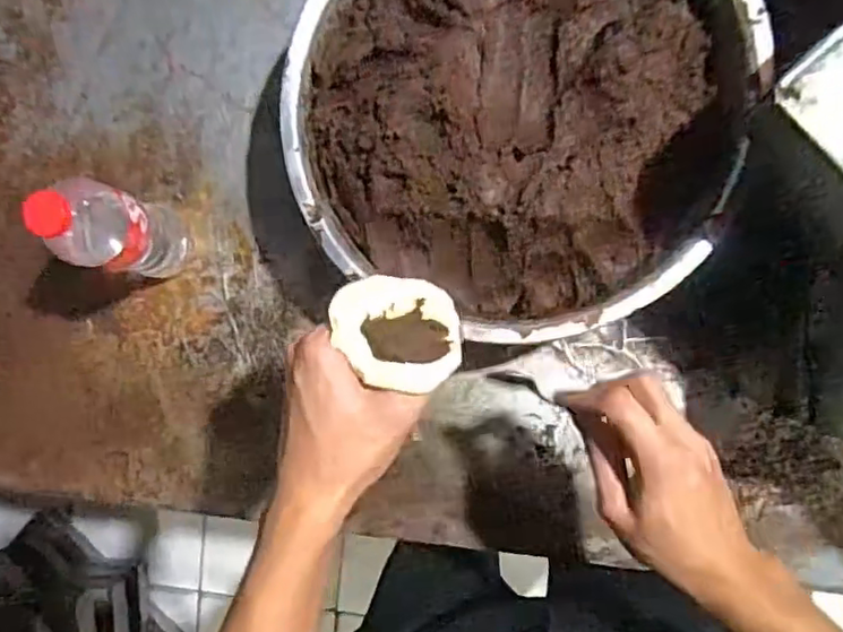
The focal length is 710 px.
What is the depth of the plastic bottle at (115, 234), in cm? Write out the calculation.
Edge pixels: (24, 200), (186, 260)
Physical size: about 14.3 cm
Apparent size = sqrt((186 - 24)^2 + (260 - 200)^2) = 173 px
Distance = focal length * physical size / apparent size = 710 * 14.3 / 173 = 58.7 cm
